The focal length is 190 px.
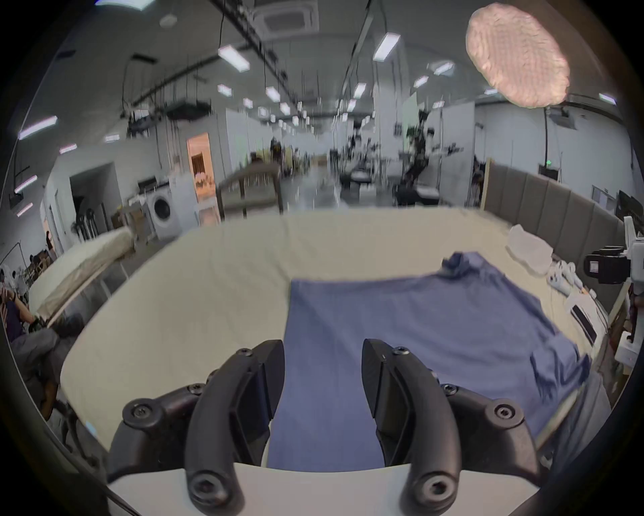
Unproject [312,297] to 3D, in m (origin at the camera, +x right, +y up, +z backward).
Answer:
(-0.022, -0.090, -0.432)

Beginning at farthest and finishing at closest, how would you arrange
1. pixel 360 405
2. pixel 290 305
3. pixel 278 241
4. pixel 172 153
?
1. pixel 172 153
2. pixel 278 241
3. pixel 290 305
4. pixel 360 405

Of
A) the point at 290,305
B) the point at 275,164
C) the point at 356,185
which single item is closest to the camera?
the point at 290,305

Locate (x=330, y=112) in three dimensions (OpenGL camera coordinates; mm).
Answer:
(303, 5548, -5874)

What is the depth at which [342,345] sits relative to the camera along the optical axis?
0.317 m

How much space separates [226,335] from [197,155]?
7.948 metres

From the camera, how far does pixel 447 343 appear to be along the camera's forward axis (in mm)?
287

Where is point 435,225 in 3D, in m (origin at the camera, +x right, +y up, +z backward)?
(0.525, 0.151, -0.778)

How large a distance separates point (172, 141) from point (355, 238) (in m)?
8.285

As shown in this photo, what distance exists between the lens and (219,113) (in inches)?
188.64

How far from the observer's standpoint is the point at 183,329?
34.4 cm

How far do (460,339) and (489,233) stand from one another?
28.43 inches

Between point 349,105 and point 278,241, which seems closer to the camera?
point 278,241

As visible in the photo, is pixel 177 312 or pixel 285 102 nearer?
pixel 177 312

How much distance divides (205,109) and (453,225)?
794.6 centimetres

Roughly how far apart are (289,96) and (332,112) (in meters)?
1.841

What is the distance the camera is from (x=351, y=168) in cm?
385.4

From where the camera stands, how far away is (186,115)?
417.9 cm

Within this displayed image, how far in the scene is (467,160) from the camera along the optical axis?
6.728 ft

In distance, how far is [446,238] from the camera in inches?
26.29

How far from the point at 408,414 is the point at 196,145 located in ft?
27.176

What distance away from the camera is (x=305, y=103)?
5736mm
